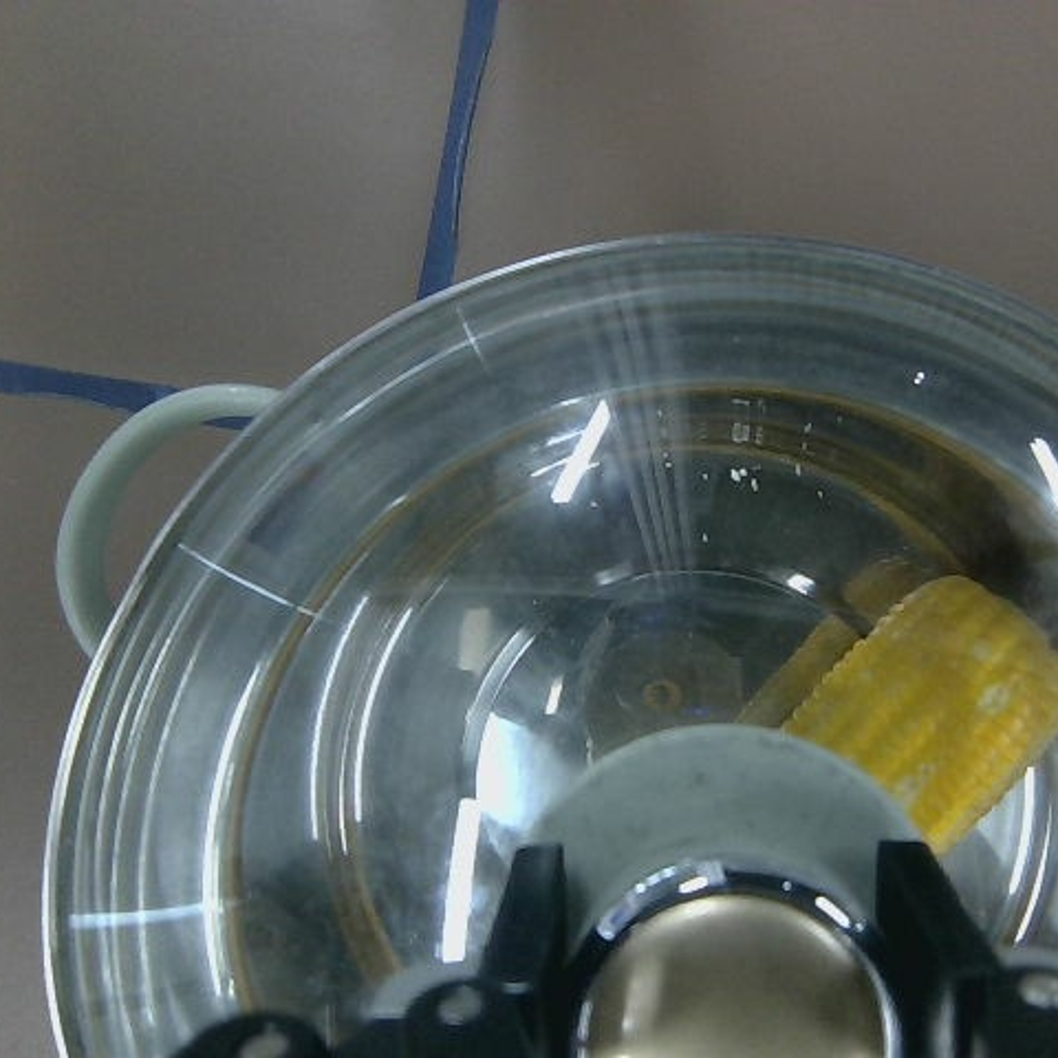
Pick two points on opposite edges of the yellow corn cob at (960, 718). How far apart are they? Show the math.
Real span ≈ 4.9 cm
Edge pixels: (864, 638), (1025, 772)
Apparent span = √((1025 - 864)² + (772 - 638)²) = 209 px
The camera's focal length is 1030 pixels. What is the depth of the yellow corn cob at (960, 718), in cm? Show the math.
Depth = focal length × real span / apparent span = 1030 × 4.9 / 209 = 24.1 cm
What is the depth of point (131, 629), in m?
0.191
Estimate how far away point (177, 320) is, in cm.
32.8
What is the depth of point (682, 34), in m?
0.334
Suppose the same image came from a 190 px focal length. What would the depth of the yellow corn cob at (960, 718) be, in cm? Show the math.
Depth = focal length × real span / apparent span = 190 × 4.9 / 209 = 4.5 cm
